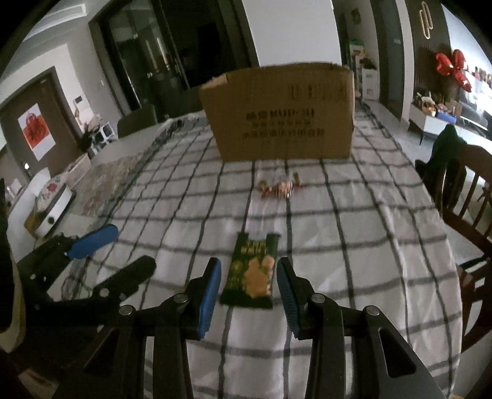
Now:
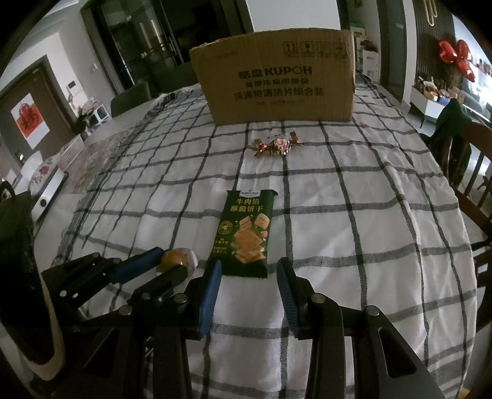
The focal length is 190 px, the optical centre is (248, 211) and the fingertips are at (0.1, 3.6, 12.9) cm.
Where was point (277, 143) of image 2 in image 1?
[281, 187]
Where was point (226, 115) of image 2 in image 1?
[233, 153]
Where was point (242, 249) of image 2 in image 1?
[251, 286]
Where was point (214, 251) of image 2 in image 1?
[227, 287]
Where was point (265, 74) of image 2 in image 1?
[270, 116]
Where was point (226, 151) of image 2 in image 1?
[234, 190]
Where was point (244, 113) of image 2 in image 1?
[250, 151]
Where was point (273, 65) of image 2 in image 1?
[278, 107]
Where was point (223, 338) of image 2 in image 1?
[236, 359]
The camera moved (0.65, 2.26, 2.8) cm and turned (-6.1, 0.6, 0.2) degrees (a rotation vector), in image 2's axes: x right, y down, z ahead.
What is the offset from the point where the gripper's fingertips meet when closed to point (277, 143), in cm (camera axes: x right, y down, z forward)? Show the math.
Same point in image 1: (281, 187)
Lens distortion: too large to triangulate
Depth ~ 21.6 cm
Right of the camera ~ 3.4 cm
Down from the camera ~ -8.1 cm
Offset = (right, down, depth) - fingertips = (3.4, -8.1, 21.6) - (0.1, 3.6, 12.9) = (3.3, -11.7, 8.7) cm
Between the fingers? no
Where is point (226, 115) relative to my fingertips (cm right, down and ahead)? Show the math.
Same point in image 1: (233, 153)
Lens distortion: too large to triangulate
Depth ~ 29.2 cm
Right of the camera ~ -3.8 cm
Down from the camera ~ -16.2 cm
Offset = (right, down, depth) - fingertips = (-3.8, -16.2, 29.2) - (0.1, 3.6, 12.9) = (-3.9, -19.8, 16.3) cm
Between the fingers? no
